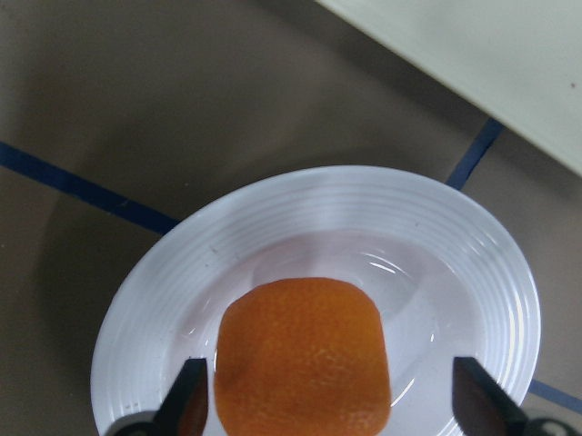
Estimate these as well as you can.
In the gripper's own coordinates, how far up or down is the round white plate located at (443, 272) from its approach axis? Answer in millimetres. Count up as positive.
26
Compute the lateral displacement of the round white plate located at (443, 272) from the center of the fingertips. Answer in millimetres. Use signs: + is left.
-61
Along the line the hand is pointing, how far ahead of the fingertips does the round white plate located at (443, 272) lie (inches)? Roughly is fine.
2
